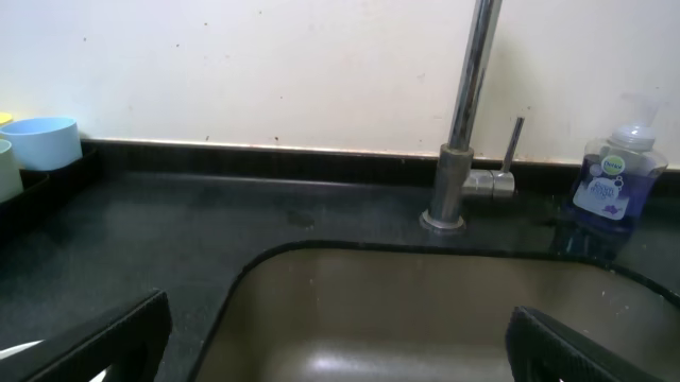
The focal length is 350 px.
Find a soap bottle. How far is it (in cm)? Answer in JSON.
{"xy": [622, 169], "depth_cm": 38.4}
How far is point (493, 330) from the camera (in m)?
0.387
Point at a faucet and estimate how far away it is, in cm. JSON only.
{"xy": [459, 180], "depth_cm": 37.2}
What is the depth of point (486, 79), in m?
0.436
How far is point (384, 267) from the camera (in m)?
0.359
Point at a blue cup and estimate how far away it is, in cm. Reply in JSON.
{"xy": [44, 138], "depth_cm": 40.8}
